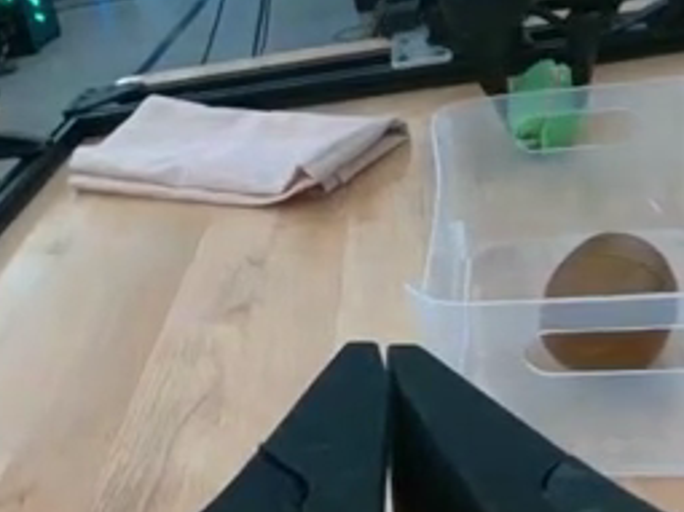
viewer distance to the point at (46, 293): 52.0 centimeters
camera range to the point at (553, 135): 45.5 centimeters
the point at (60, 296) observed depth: 51.4 centimeters
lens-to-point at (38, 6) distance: 430.2 centimeters
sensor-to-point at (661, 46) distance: 70.5 centimeters
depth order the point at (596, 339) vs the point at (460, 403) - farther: the point at (596, 339)
